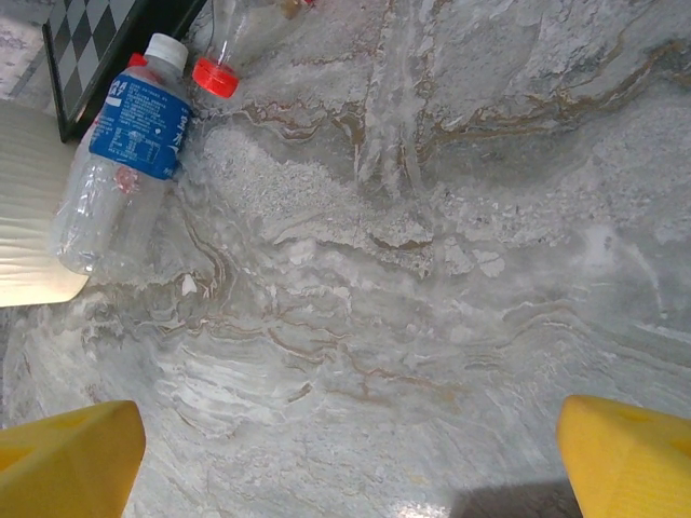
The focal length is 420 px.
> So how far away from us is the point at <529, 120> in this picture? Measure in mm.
Roughly 196 millimetres.
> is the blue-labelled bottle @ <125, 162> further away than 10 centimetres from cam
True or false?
True.
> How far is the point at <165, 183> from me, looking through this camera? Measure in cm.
Approximately 38.6 centimetres.
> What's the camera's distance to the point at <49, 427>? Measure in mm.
Somewhere near 77 millimetres.
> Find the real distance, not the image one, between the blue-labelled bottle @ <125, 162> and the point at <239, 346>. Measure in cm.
Close to 17.4 centimetres.
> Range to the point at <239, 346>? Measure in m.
About 0.314 metres from the camera.
